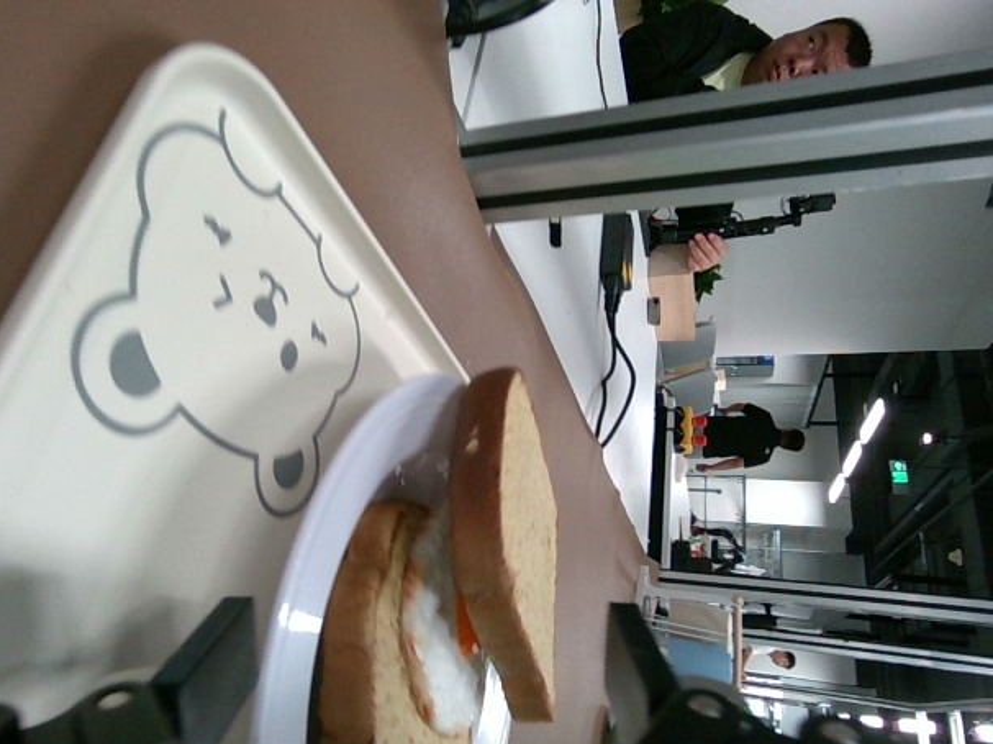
Input: is the slice at column 503, row 503 on the gripper's right side
Output: yes
Input: Is the plate at column 394, row 454 at a distance of less than 180 millimetres from the tips of the gripper fingers?
Output: yes
Input: From where this photo was taken, how far away is the slice at column 503, row 503? Measure in mm.
Output: It's 227 millimetres away.
